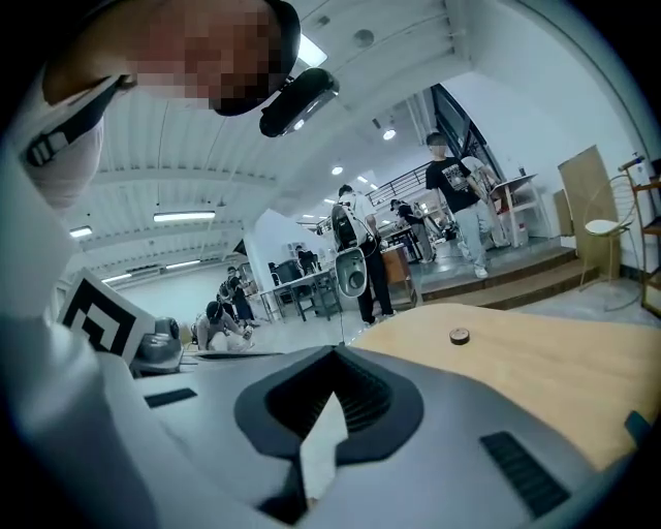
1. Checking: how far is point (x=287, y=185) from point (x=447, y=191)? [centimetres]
Estimated: 275.1 centimetres.
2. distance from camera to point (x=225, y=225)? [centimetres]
Roughly 349.8 centimetres from the viewpoint.
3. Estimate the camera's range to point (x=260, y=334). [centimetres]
It's about 274.8 centimetres away.
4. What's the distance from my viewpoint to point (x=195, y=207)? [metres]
It's 2.439 metres away.
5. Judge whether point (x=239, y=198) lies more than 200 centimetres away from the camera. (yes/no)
Yes
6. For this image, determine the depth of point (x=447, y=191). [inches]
Its depth is about 49.9 inches.
